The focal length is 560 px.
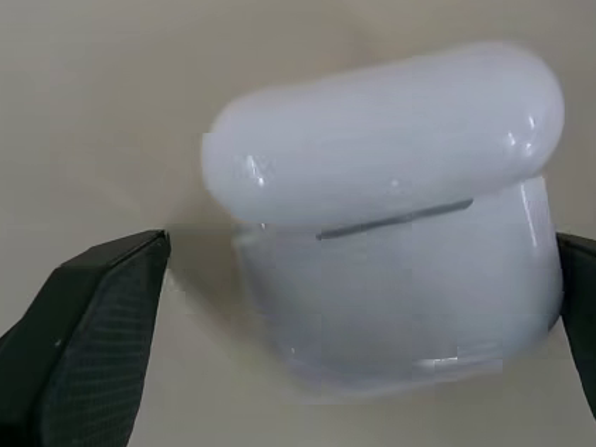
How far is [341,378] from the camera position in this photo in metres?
0.090

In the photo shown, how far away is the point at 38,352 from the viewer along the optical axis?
0.062 metres

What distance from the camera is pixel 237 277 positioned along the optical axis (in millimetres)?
103

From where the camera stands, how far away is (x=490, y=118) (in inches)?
2.90

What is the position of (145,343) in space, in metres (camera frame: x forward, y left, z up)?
(0.088, 0.023, -0.018)

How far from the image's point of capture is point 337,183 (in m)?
0.077

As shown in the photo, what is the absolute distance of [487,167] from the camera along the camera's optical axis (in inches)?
2.99

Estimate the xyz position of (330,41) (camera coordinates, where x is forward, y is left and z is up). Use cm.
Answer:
(10.1, -0.6, 3.3)

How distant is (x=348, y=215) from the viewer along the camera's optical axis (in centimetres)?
8.1

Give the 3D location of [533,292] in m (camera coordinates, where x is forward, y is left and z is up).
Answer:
(0.083, -0.036, -0.010)

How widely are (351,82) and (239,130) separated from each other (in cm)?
1.7

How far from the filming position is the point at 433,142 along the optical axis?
0.244 ft

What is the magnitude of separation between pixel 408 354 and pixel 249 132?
0.042 meters

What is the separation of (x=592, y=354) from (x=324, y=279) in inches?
1.64

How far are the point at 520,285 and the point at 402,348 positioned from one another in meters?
0.020

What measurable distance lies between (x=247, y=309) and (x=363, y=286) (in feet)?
0.087

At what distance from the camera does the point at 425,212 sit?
81 mm

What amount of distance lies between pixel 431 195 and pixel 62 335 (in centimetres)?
5.0
